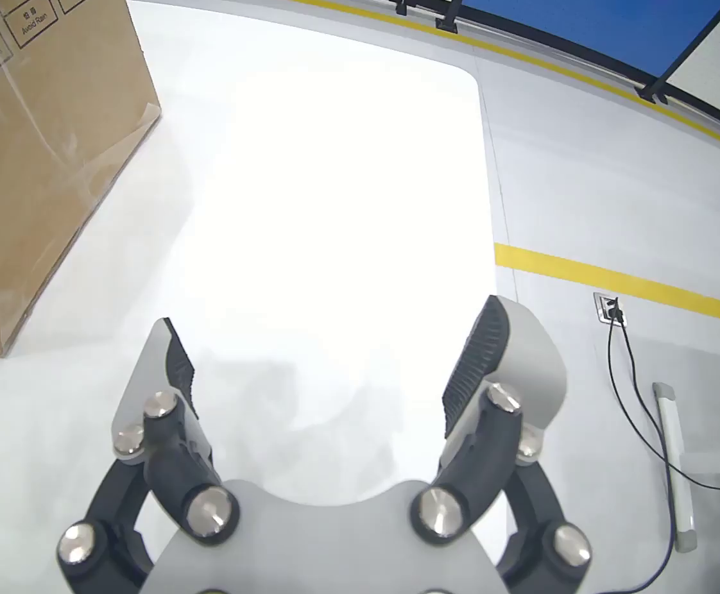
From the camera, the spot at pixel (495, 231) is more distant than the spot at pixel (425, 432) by 36.3 inches.
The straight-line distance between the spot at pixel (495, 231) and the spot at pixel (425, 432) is 42.1 inches.
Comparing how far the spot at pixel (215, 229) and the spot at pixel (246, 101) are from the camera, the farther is the spot at pixel (246, 101).
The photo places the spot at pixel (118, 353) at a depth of 7.4 inches.
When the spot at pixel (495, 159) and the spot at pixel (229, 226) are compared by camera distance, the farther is the spot at pixel (495, 159).
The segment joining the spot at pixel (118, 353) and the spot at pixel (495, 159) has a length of 59.5 inches.
